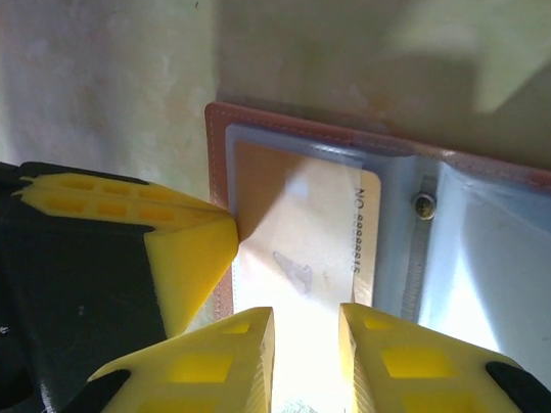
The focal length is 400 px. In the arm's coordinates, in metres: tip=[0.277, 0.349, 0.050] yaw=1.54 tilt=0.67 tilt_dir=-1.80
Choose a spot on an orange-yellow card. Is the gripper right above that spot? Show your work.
Orange-yellow card: pixel (307, 214)
Spot straight below the gripper: (359, 276)
Offset right in the image ≈ -0.017 m
Offset up in the image ≈ 0.014 m
Image right, in the arm's axes = (cos(yaw), sin(yaw)) = (cos(1.54), sin(1.54)) = (0.031, 1.000)
Image up, in the arm's axes = (-sin(yaw), cos(yaw)) = (-1.000, 0.031)
Move = offset right × image right + offset up × image up = -0.017 × (0.031, 1.000) + 0.014 × (-1.000, 0.031) = (-0.015, -0.017) m
New position = tip + move = (0.277, 0.349) + (-0.015, -0.017) = (0.262, 0.332) m
Distance to move = √((-0.015)² + (-0.017)²) = 0.023 m
Lined up (within 0.02 m)? 0.023 ≥ 0.02, so no
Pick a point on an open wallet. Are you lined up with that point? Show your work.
Open wallet: pixel (218, 168)
Spot straight below the gripper: (359, 276)
Offset right in the image ≈ -0.062 m
Offset up in the image ≈ 0.019 m
Image right, in the arm's axes = (cos(yaw), sin(yaw)) = (cos(1.54), sin(1.54)) = (0.031, 1.000)
Image up, in the arm's axes = (-sin(yaw), cos(yaw)) = (-1.000, 0.031)
Move = offset right × image right + offset up × image up = -0.062 × (0.031, 1.000) + 0.019 × (-1.000, 0.031) = (-0.021, -0.061) m
New position = tip + move = (0.277, 0.349) + (-0.021, -0.061) = (0.256, 0.288) m
Distance to move = √((-0.021)² + (-0.061)²) = 0.065 m
Lined up (within 0.02 m)? 0.065 ≥ 0.02, so no
